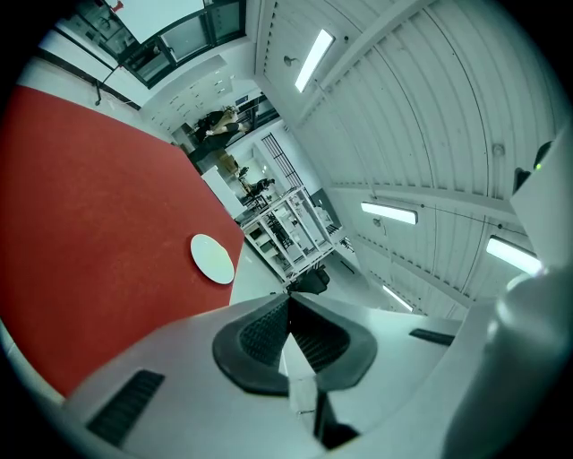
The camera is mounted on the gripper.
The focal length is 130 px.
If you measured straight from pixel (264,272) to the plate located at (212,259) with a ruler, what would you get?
My estimate is 2.6 meters.
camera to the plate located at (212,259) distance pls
I'd estimate 0.3 meters.
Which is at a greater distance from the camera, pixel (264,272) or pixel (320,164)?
Pixel (320,164), by depth.
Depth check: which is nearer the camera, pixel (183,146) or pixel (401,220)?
Closer: pixel (401,220)
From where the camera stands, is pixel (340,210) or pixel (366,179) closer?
Pixel (366,179) is closer to the camera.
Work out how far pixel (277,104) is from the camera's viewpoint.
2.5 meters from the camera.
